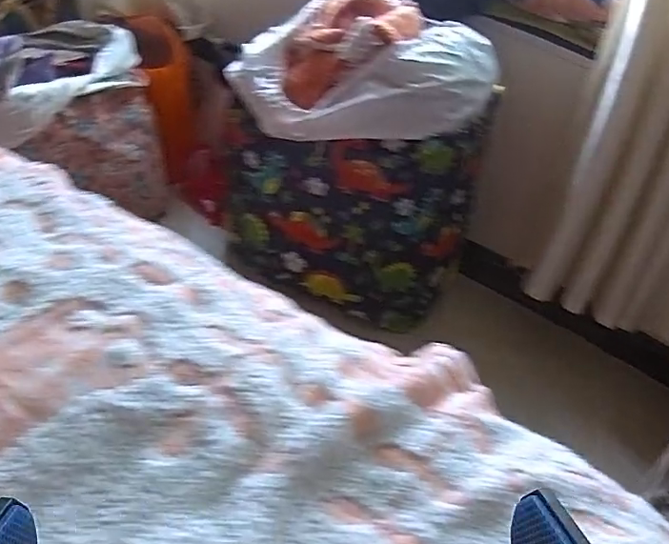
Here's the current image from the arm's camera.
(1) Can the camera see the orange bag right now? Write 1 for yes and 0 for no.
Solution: 1
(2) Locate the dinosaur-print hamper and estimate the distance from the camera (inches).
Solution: (354, 198), 41.8 in
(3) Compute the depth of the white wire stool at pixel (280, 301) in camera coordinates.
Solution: I can't spot any white wire stool.
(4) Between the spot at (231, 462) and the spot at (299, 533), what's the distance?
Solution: 1.6 in
